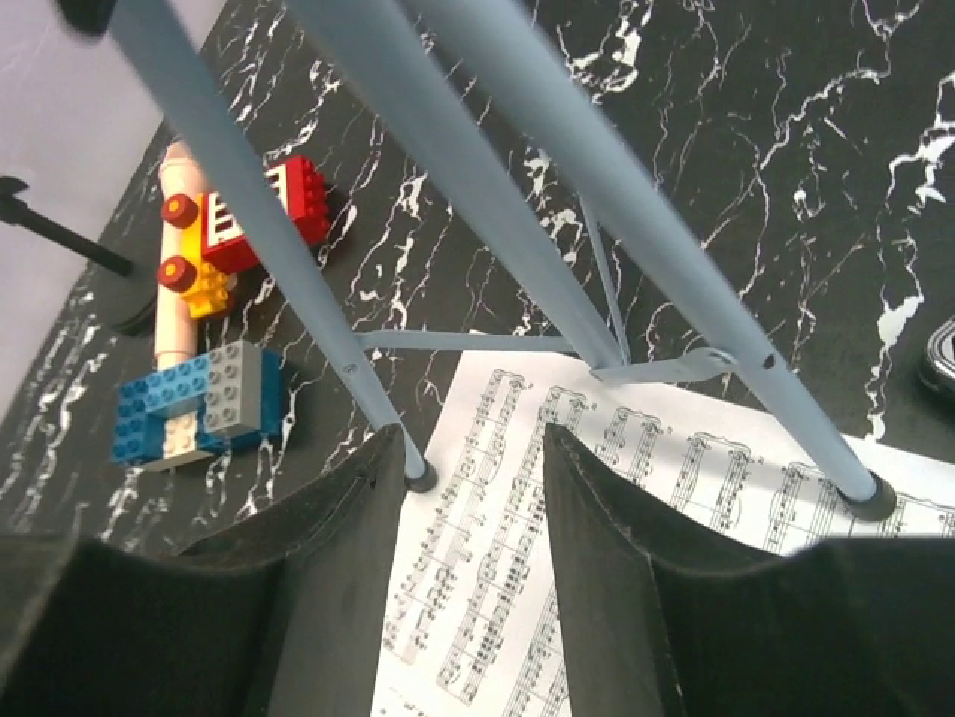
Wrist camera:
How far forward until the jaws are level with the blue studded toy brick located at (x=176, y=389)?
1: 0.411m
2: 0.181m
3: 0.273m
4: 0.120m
2
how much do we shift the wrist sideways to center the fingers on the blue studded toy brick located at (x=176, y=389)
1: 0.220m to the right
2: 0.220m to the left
2
